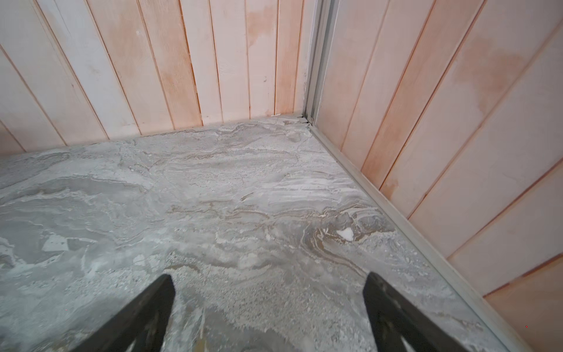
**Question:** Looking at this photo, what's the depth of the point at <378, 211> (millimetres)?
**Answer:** 294 mm.

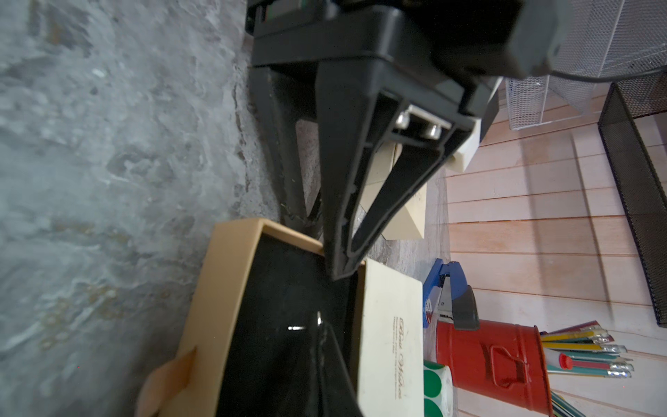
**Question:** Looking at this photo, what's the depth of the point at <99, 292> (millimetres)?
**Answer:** 66 mm.

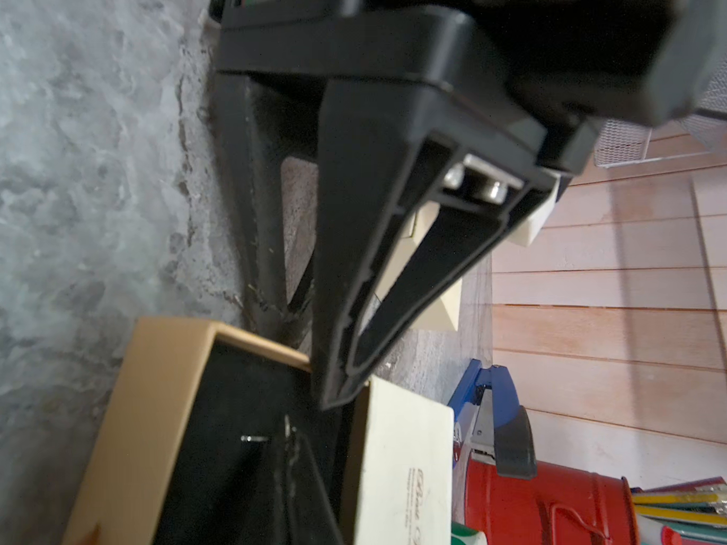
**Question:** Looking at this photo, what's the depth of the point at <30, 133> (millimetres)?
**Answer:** 61 mm.

